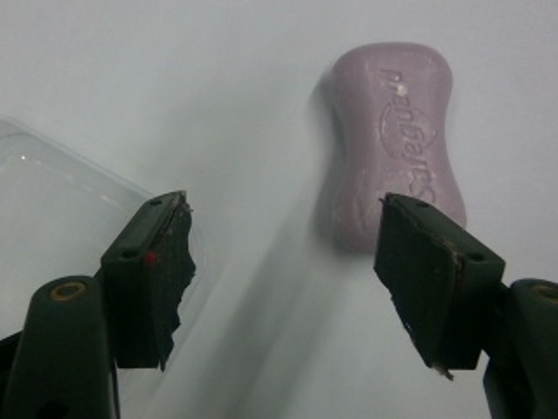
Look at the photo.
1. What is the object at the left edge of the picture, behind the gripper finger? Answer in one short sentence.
It is a clear plastic container or tray, only partly in view.
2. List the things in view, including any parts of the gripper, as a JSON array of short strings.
["bar of soap", "clear plastic container", "left gripper finger", "right gripper finger", "white surface"]
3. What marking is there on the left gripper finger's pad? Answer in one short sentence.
There is a small red spot on it.
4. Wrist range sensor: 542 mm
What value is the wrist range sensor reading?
542 mm
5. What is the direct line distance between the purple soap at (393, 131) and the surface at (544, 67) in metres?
0.098
